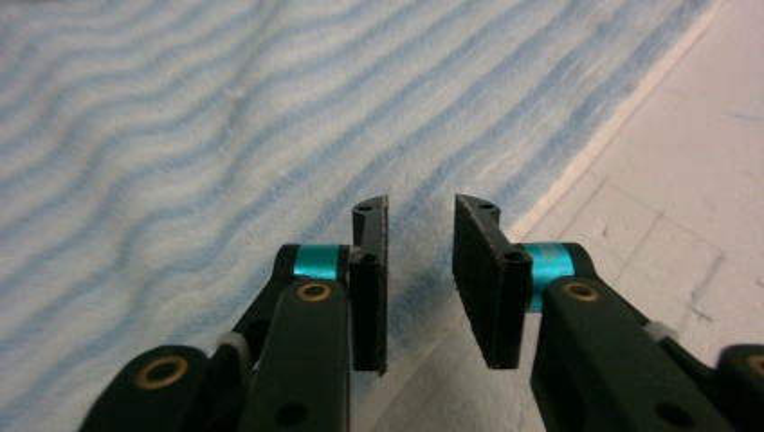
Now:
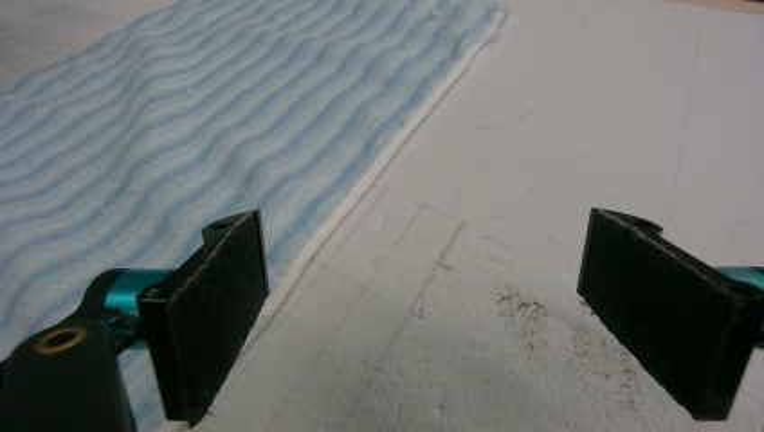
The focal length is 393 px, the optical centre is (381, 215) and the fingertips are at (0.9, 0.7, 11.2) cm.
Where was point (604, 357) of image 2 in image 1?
out of view
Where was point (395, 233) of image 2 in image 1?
[624, 247]
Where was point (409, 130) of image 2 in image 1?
[636, 102]
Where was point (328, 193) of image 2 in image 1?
[532, 172]
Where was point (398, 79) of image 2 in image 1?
[616, 26]
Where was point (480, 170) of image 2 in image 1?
[741, 179]
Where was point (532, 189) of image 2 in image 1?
out of view
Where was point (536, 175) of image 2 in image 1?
out of view
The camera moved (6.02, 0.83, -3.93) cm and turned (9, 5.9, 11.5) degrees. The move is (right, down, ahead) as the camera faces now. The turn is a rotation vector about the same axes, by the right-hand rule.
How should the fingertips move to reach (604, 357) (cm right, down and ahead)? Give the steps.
Same point in image 1: out of view, so can't triangulate
Estimated depth ≈ 12.9 cm
Right of the camera = (x - centre x) · depth / focal length = (604 - 381) · 12.9 / 393 = 7.3 cm
Down from the camera = (y - centre y) · depth / focal length = (357 - 215) · 12.9 / 393 = 4.7 cm
From the fingertips = (right, down, depth) - fingertips = (7.3, 4.7, 12.9) - (0.9, 0.7, 11.2) = (6.4, 4.0, 1.7) cm
Between the fingers? no
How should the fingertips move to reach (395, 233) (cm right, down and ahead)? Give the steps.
Same point in image 1: (624, 247)
Lens distortion: small
Without the rotation = (624, 247) rotated by (-9, -5.9, -11.5) degrees = (582, 263)
Parallax in x = 582 - 395 = 187 px
Pixels from centre = 582 - 381 = 201 px
Depth = (focal length · move right - pixels from centre · move ahead) / parallax = (393 · 6.02 - 201 · (-3.93)) / 187 = (2365.86 - (-789.93)) / 187 = 3155.79 / 187 = 16.9 cm
Right of the camera = (x - centre x) · depth / focal length = (395 - 381) · 16.9 / 393 = 0.6 cm
Down from the camera = (y - centre y) · depth / focal length = (233 - 215) · 16.9 / 393 = 0.8 cm
From the fingertips = (right, down, depth) - fingertips = (0.6, 0.8, 16.9) - (0.9, 0.7, 11.2) = (-0.3, 0.1, 5.7) cm
Between the fingers? no
